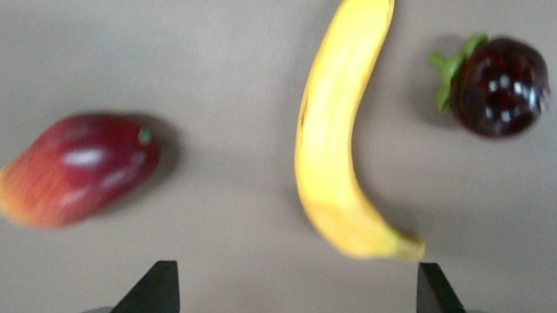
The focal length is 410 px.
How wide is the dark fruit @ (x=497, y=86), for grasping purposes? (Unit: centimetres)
5.3 centimetres
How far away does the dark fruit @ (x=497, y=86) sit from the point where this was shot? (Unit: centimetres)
22.8 centimetres
